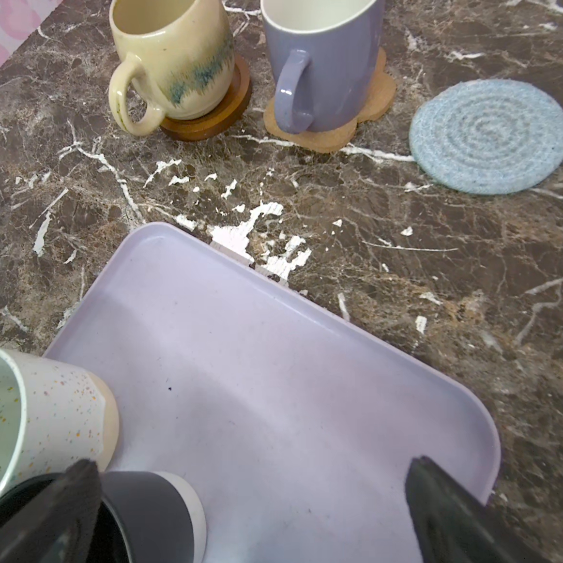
Operator: Looking down from my wrist, is the lavender tray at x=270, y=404 off to my left?
Robot: no
Operator: What translation, sideways and vertical only, points the jaws at the blue-grey woven coaster at x=490, y=131? A rough figure will do.
Robot: 192 mm to the right, 76 mm up
Operator: lateral offset of the lavender cup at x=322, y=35 from the end effector's fingertips. A rough figure will do.
Robot: 51 mm to the right
Operator: Determine whether the brown coaster at x=193, y=129 is within 200 mm of the end-effector fingertips.
Robot: no
Operator: What vertical correction in the tool frame aligns the tool tip with the lavender cup? A rough figure will do.
Robot: 131 mm up
Operator: Would the hand remain short of the lavender cup following a 110 mm forward move along its axis?
Robot: yes
